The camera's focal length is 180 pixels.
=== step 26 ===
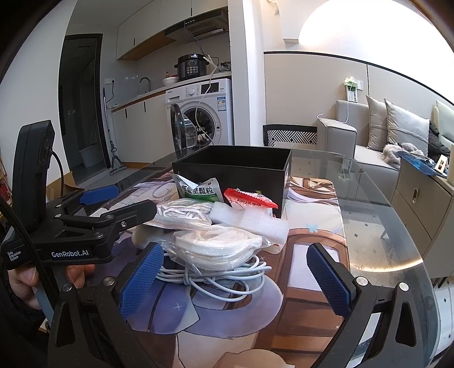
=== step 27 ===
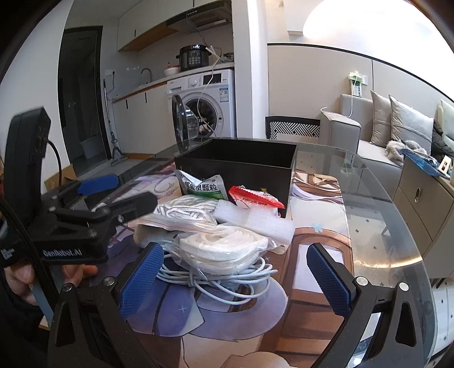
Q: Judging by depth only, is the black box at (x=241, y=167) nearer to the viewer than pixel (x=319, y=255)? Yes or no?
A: No
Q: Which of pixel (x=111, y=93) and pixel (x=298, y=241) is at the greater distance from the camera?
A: Pixel (x=111, y=93)
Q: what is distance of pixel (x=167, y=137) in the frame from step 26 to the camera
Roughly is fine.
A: 1.6 m
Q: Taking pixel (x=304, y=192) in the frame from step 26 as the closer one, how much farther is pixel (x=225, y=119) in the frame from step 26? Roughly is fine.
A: 0.9 m
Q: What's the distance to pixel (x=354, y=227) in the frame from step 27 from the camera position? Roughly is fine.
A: 0.2 m
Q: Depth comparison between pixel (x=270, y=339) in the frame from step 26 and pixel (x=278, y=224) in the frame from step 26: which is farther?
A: Pixel (x=278, y=224) in the frame from step 26
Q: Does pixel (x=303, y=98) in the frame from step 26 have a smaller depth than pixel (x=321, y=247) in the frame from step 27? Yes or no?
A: No
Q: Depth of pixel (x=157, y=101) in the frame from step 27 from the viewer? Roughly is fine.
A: 1.4 m
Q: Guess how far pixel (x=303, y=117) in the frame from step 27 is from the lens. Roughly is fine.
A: 1.5 m
